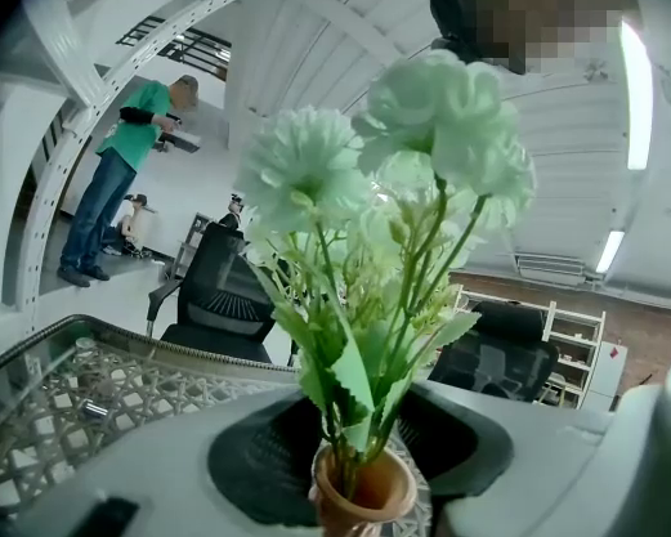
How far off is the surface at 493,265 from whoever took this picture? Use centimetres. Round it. Roughly 380 centimetres.
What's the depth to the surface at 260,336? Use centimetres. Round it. 99 centimetres.
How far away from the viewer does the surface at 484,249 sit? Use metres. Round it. That's 3.46 metres.
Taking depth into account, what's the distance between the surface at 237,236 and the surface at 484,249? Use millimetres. That's roughly 4438 millimetres.
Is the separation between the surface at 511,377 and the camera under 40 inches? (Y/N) Y
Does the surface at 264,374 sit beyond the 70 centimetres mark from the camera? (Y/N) N
